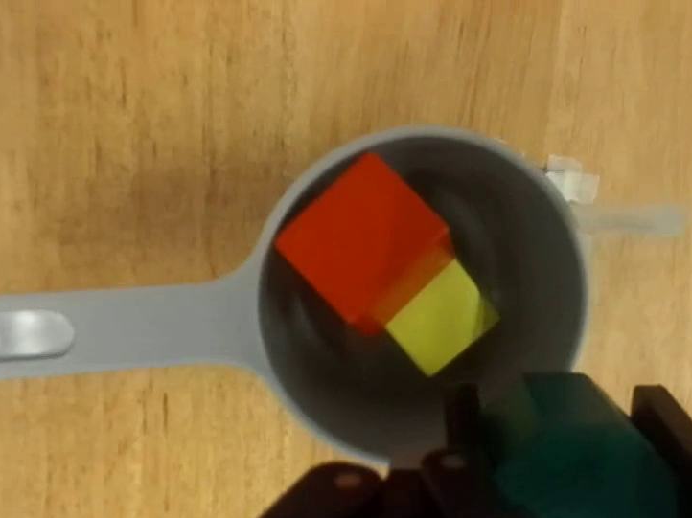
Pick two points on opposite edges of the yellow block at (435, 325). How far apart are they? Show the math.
Physical size ≈ 2.7 cm
Edges: (405, 352), (477, 288)
Size in pixels = sqrt((477 - 405)^2 + (352 - 288)^2) = 96 px
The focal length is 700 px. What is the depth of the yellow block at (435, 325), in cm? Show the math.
Depth = focal length * physical size / size in pixels = 700 * 2.7 / 96 = 19.7 cm
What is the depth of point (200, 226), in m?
0.214
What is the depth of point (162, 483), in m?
0.227
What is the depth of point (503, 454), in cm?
13.9
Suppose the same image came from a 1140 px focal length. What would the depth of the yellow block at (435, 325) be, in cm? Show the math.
Depth = focal length * physical size / size in pixels = 1140 * 2.7 / 96 = 32.1 cm
